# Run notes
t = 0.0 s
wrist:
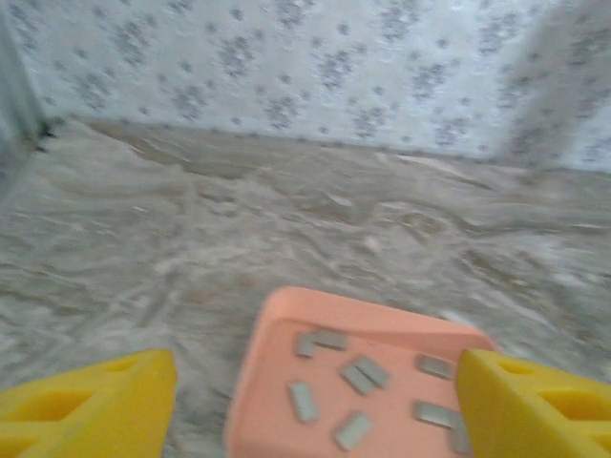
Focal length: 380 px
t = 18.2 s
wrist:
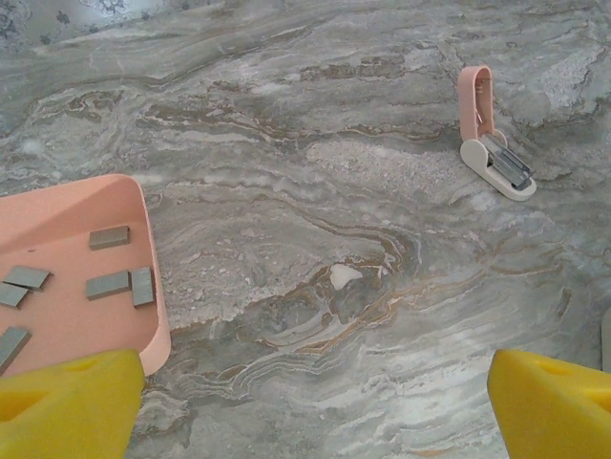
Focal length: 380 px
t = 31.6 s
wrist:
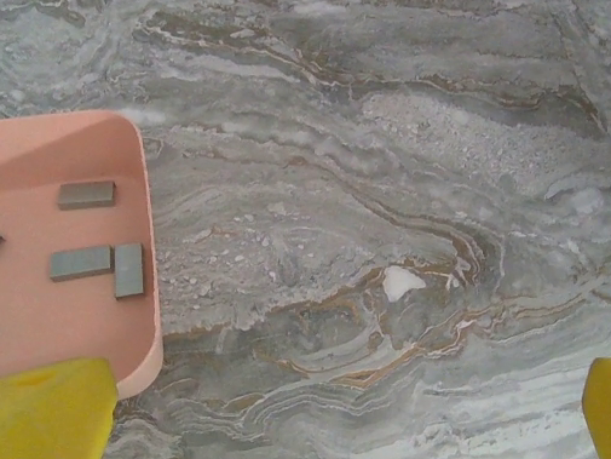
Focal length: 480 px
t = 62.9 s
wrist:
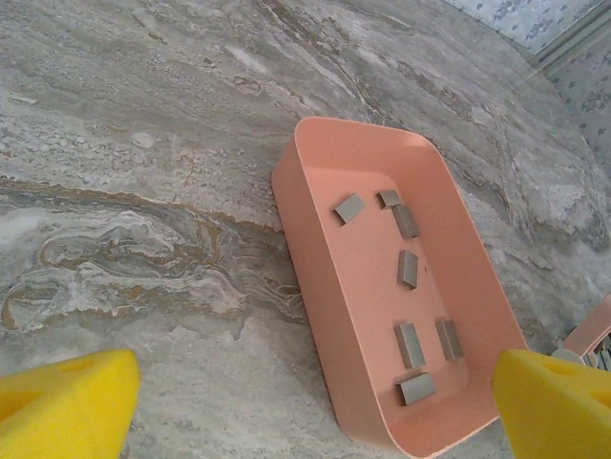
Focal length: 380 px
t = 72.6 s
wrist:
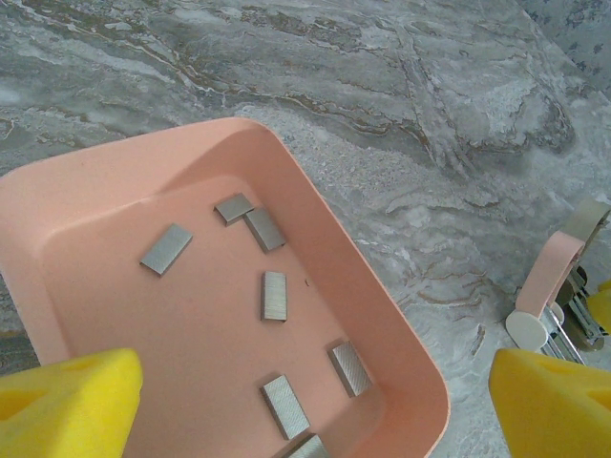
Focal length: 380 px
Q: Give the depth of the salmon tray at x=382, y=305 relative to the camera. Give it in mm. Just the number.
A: 181
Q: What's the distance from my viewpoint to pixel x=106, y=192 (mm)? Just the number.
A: 180
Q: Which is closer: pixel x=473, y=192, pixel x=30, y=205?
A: pixel x=30, y=205
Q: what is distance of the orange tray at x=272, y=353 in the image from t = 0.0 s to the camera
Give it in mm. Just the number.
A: 297
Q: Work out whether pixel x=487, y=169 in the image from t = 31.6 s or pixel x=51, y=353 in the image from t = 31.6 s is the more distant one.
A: pixel x=487, y=169 in the image from t = 31.6 s
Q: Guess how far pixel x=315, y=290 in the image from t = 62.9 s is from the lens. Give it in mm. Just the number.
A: 191
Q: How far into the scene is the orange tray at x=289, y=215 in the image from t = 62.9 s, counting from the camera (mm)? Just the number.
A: 211
